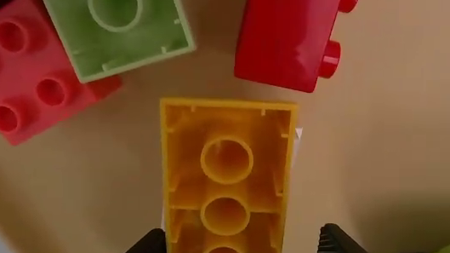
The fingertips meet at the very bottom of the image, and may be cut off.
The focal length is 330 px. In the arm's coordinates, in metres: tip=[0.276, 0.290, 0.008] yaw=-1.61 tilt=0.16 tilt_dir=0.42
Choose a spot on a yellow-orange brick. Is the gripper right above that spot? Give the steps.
Yellow-orange brick: at (225, 215)
Spot straight below the gripper: (244, 244)
Offset right in the image ≈ -0.005 m
Offset up in the image ≈ 0.009 m
Image right, in the arm's axes = (cos(yaw), sin(yaw)) = (cos(-1.61), sin(-1.61)) = (-0.039, -0.999)
Image up, in the arm's axes = (-sin(yaw), cos(yaw)) = (0.999, -0.039)
Move = offset right * image right + offset up * image up = -0.005 * (-0.039, -0.999) + 0.009 * (0.999, -0.039) = (0.009, 0.005) m
Target = tip + move = (0.276, 0.290) + (0.009, 0.005) = (0.285, 0.295) m
Distance to move = sqrt(0.009^2 + 0.005^2) = 0.010 m
Lined up (within 0.02 m)? 0.010 < 0.02, so yes
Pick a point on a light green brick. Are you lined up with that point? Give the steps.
Light green brick: at (155, 22)
Spot straight below the gripper: (244, 244)
Offset right in the image ≈ -0.024 m
Offset up in the image ≈ 0.060 m
Image right, in the arm's axes = (cos(yaw), sin(yaw)) = (cos(-1.61), sin(-1.61)) = (-0.039, -0.999)
Image up, in the arm's axes = (-sin(yaw), cos(yaw)) = (0.999, -0.039)
Move = offset right * image right + offset up * image up = -0.024 * (-0.039, -0.999) + 0.060 * (0.999, -0.039) = (0.061, 0.022) m
Target = tip + move = (0.276, 0.290) + (0.061, 0.022) = (0.337, 0.312) m
Distance to move = sqrt(0.061^2 + 0.022^2) = 0.065 m
Lined up (within 0.02 m)? 0.065 >= 0.02, so no
